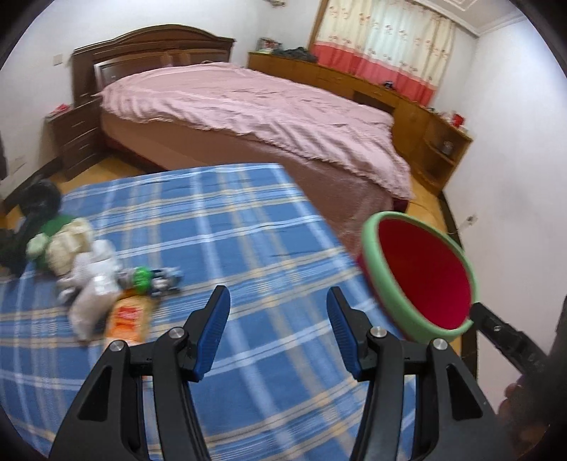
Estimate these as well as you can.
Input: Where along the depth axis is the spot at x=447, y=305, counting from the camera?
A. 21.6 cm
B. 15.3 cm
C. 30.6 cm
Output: C. 30.6 cm
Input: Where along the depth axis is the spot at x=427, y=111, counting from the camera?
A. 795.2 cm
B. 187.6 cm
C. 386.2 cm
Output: B. 187.6 cm
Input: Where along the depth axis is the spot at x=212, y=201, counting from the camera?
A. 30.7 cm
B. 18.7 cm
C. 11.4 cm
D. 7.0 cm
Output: A. 30.7 cm
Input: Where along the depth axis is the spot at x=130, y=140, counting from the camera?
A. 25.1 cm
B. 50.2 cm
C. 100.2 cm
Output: C. 100.2 cm
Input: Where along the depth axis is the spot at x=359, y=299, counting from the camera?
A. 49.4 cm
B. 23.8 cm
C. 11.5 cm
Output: B. 23.8 cm
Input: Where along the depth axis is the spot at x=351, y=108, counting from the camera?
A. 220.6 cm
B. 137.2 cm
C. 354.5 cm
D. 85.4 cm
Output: B. 137.2 cm
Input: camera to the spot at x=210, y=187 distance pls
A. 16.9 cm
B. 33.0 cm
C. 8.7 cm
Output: B. 33.0 cm
